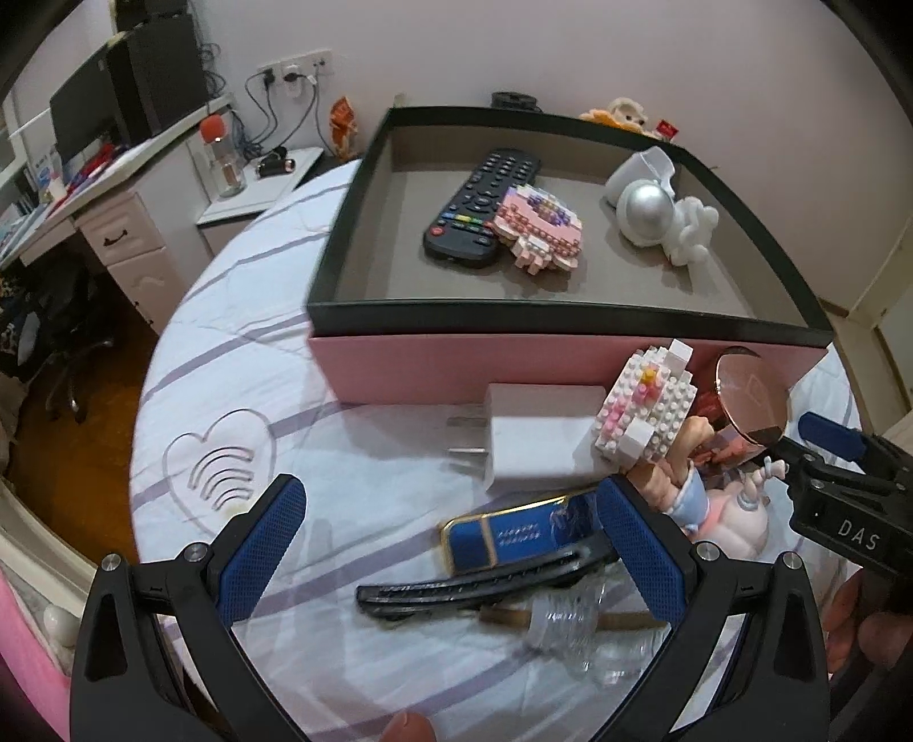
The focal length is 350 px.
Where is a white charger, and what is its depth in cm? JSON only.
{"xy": [540, 436], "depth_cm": 12.2}
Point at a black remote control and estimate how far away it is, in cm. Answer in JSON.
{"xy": [461, 236], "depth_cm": 19.0}
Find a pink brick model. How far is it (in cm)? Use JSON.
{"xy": [540, 230], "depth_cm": 16.8}
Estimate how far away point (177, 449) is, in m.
0.130
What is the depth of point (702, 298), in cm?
18.9
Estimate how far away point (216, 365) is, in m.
0.156
